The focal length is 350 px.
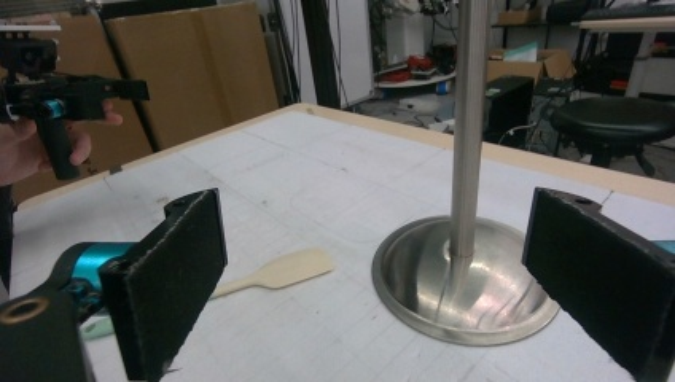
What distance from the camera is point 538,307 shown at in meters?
0.231

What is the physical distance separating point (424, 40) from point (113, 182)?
3.179 m

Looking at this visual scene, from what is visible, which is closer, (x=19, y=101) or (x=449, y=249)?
(x=449, y=249)

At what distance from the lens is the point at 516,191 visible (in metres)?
0.365

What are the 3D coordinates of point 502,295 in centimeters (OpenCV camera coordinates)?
(11.7, 7.3, 24.3)

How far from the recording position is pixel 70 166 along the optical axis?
375 millimetres

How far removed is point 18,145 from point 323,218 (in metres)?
0.330

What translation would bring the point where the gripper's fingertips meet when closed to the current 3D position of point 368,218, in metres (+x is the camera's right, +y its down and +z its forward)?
(0.025, 0.020, 0.253)

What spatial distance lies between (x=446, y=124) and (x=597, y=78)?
121.6 centimetres

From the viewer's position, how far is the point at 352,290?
0.924ft

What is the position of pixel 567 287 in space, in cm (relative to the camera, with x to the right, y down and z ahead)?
(5.4, 2.2, 8.0)

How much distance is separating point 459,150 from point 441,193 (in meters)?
0.157

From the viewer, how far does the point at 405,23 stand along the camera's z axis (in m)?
2.943

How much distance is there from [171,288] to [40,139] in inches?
16.51

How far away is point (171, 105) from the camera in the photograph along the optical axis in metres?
1.782

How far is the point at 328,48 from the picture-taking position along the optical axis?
1423mm

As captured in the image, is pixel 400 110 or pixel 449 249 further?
pixel 400 110

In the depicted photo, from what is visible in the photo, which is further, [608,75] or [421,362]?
[608,75]

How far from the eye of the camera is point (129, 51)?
63.60 inches

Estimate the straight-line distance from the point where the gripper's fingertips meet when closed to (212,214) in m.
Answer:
0.047

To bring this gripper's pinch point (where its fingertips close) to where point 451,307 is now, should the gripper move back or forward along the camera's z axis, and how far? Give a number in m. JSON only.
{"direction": "forward", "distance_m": 0.130}

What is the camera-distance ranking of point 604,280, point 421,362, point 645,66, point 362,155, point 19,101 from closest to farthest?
point 604,280
point 421,362
point 19,101
point 362,155
point 645,66

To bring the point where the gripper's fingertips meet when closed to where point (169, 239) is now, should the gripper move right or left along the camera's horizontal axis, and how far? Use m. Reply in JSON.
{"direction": "left", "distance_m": 0.042}

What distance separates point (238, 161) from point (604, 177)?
48.1 centimetres

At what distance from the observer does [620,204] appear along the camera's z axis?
31.6 cm

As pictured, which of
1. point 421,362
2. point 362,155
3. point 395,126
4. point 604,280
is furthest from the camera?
point 395,126

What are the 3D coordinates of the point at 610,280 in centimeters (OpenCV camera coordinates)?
(5.4, 1.8, 6.8)
